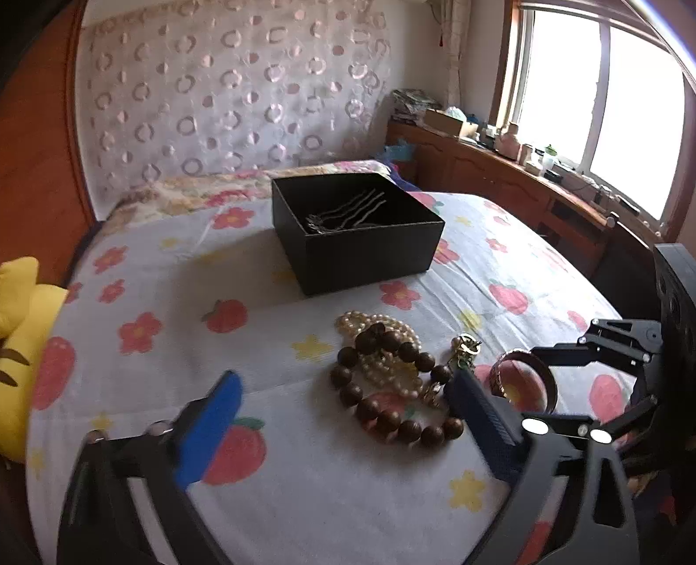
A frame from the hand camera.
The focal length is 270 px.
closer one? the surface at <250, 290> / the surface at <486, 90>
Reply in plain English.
In the depth comparison of the surface at <250, 290> and the surface at <486, 90>, the closer one is the surface at <250, 290>.
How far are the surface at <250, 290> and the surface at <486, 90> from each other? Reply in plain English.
The straight-line distance between the surface at <250, 290> and the surface at <486, 90> is 2234 mm.
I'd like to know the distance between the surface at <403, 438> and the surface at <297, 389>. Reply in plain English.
Between the surface at <403, 438> and the surface at <297, 389>, the distance is 70 mm.
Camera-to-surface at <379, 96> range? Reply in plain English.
From the viewpoint of this photo, the surface at <379, 96> is 1804 mm away.
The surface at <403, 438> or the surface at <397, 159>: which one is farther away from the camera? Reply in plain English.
Between the surface at <397, 159> and the surface at <403, 438>, the one that lies farther from the camera is the surface at <397, 159>.
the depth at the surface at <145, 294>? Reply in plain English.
The distance between the camera and the surface at <145, 294> comes out to 197 mm.
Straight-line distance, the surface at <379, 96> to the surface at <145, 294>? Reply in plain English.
The surface at <379, 96> and the surface at <145, 294> are 2258 mm apart.
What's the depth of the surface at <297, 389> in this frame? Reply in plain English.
The distance between the camera and the surface at <297, 389> comes out to 153 mm.
